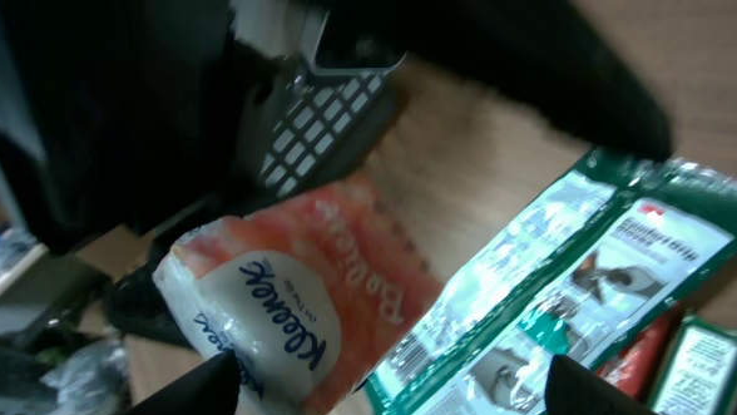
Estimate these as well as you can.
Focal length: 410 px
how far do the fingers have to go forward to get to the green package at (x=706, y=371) Around 87 mm forward.
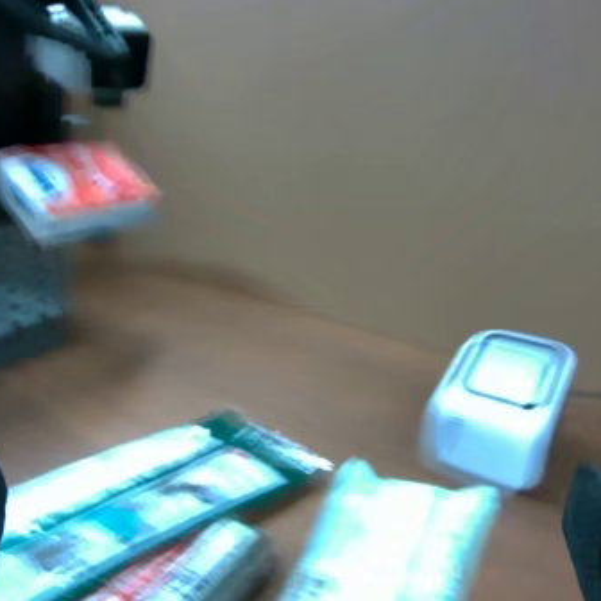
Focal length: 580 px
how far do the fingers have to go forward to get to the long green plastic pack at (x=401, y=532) Around 128 mm forward.
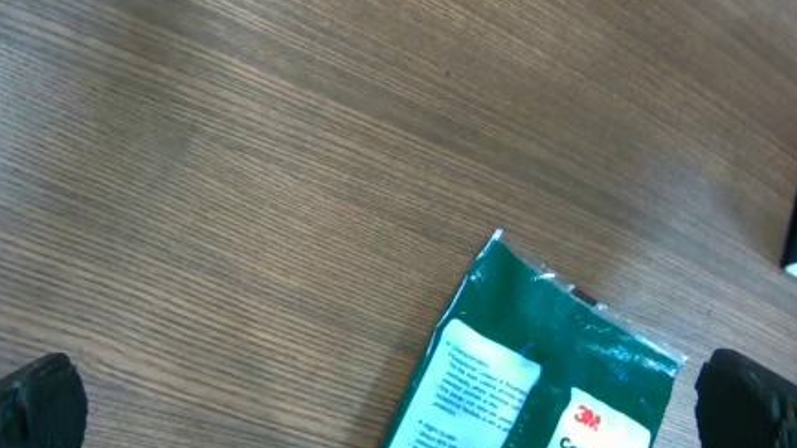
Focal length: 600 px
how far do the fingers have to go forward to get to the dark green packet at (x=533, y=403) Around 129 mm forward.
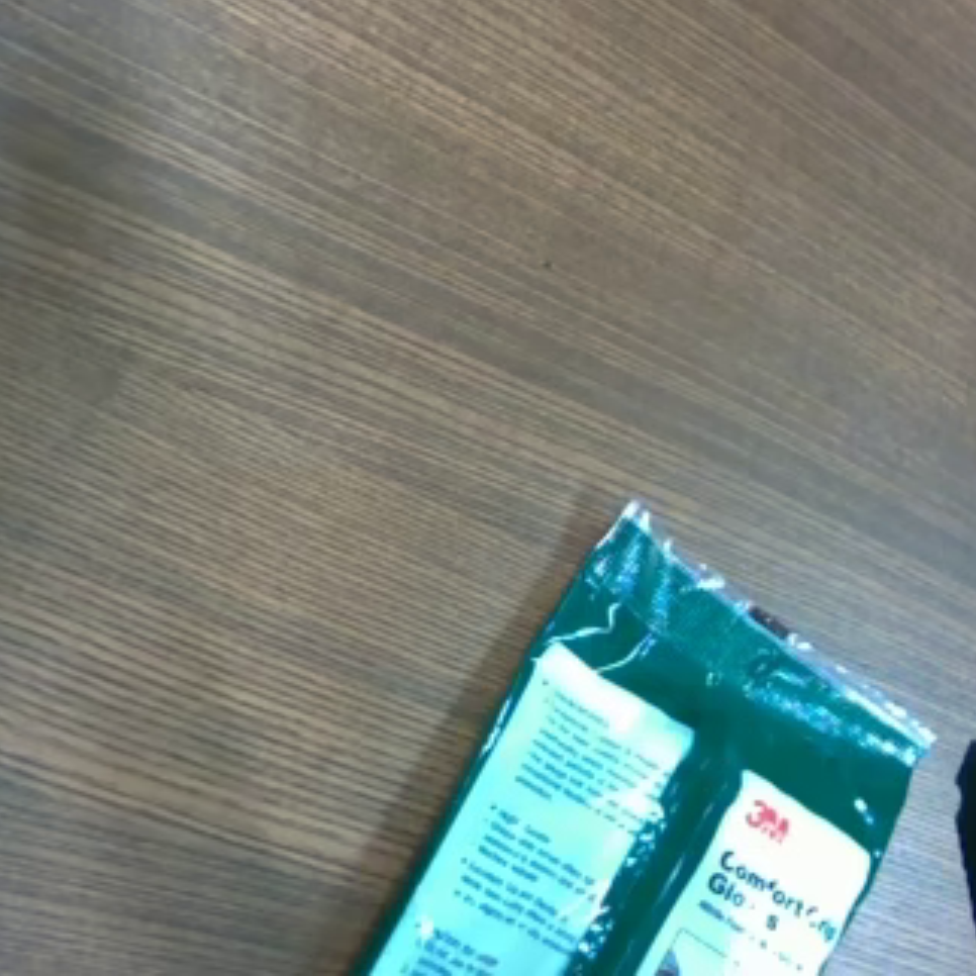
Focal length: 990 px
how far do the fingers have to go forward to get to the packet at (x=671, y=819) Around 128 mm forward.
